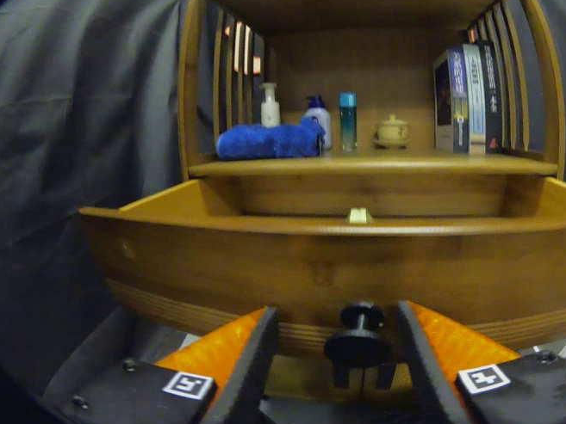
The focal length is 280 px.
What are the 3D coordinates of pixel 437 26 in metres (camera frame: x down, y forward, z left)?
(-0.555, 0.490, -0.369)

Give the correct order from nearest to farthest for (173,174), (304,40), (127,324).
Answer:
1. (304,40)
2. (127,324)
3. (173,174)

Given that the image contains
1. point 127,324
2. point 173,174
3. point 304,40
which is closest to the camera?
point 304,40

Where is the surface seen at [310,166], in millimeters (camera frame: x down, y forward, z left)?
(-68, 363, -35)

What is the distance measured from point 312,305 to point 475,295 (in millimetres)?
107

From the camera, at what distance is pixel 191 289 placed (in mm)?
211

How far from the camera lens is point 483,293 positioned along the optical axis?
13.8cm

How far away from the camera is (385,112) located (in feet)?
2.091

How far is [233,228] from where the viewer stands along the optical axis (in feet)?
0.561

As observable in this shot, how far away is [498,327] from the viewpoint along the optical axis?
0.473 feet

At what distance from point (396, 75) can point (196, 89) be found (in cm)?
49.6

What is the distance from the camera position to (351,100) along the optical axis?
22.66 inches

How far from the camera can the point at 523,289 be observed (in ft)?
0.422

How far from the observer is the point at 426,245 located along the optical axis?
0.449 ft

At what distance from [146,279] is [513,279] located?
28.7 cm

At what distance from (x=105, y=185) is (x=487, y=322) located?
42.73 inches

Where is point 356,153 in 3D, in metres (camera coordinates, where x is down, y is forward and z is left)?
(-0.124, 0.498, -0.133)

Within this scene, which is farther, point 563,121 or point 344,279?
point 563,121

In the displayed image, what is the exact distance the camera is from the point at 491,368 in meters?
0.059

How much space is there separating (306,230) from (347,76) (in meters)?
0.645

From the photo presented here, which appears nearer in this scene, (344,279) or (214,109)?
(344,279)

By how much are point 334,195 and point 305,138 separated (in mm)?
137

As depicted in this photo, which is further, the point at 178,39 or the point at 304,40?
the point at 178,39
